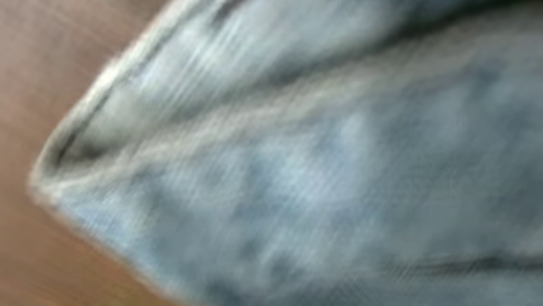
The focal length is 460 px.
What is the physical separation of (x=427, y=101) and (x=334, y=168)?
1.8 centimetres

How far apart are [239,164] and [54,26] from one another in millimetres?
34

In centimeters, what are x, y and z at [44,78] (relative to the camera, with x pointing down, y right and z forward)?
(-1.2, -3.6, 7.3)

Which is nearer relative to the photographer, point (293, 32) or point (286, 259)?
point (293, 32)

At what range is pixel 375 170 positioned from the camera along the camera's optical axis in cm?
7.3

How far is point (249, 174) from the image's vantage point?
0.254ft

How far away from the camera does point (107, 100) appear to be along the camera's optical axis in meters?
0.07

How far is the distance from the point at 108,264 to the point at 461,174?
0.274 ft

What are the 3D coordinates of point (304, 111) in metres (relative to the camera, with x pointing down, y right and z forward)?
(-0.006, 0.005, 0.068)

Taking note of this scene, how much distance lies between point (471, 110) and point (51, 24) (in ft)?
0.19

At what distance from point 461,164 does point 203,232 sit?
4.7cm

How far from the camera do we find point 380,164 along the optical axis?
7.2cm

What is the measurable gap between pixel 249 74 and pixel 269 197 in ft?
0.08

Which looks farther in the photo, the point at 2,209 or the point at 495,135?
the point at 2,209

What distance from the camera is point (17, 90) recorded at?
7.6cm

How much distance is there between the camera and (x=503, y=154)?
6.7cm

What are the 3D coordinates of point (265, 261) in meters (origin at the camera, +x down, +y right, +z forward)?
(0.022, -0.001, 0.091)

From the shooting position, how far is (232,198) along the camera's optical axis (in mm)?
82

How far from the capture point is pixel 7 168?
0.09m

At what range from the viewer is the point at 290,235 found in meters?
0.09

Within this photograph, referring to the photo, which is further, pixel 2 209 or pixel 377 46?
pixel 2 209
